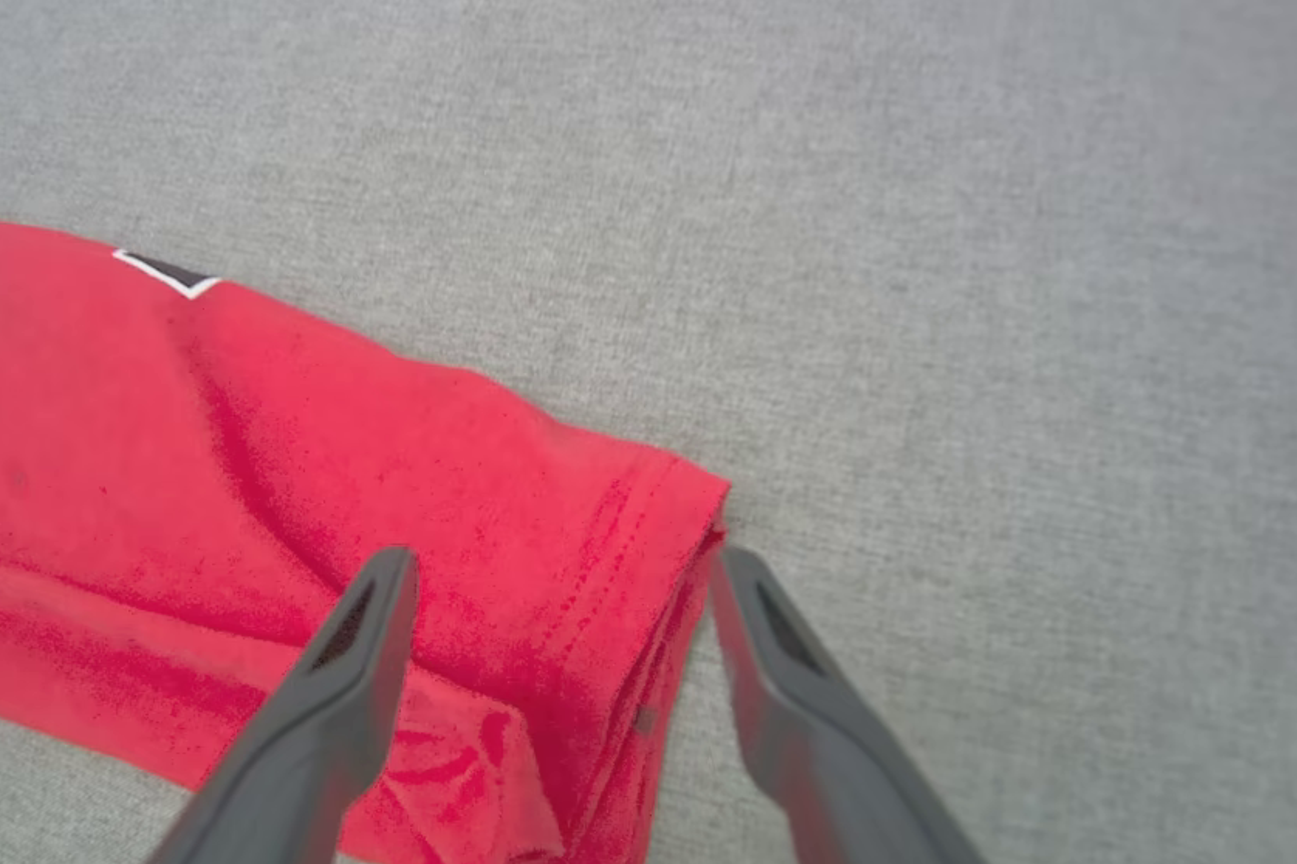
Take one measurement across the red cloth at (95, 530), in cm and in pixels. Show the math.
True span ~ 12.3 cm
Endpoints: (18, 721), (199, 277)
Span in pixels = sqrt((199 - 18)**2 + (721 - 277)**2) = 479 px
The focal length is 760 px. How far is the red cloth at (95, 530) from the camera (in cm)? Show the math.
Depth = focal length * true span / span in pixels = 760 * 12.3 / 479 = 19.5 cm
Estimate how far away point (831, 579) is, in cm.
16.4
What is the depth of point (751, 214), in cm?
19.6
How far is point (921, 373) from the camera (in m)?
0.17
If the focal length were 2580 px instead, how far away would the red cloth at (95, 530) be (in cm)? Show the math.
Depth = focal length * true span / span in pixels = 2580 * 12.3 / 479 = 66.3 cm
